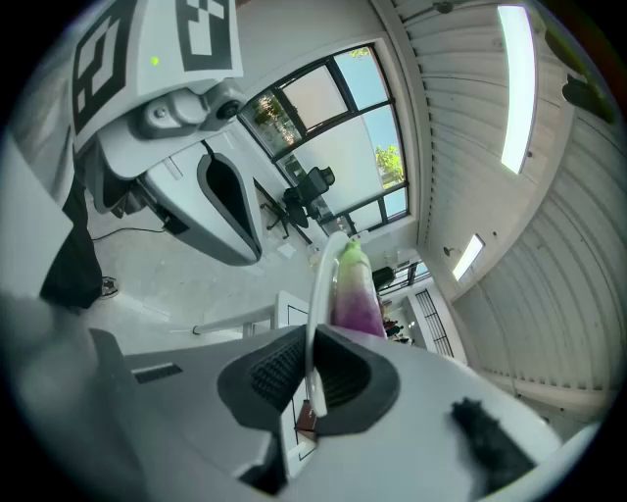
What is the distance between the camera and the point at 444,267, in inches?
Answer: 114.3 inches.
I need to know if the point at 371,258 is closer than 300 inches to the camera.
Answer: Yes.
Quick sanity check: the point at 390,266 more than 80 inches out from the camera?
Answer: Yes.
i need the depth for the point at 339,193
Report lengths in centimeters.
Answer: 264.5 centimeters.
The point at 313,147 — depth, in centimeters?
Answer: 199.8 centimeters.
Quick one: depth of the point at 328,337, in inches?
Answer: 3.6 inches.
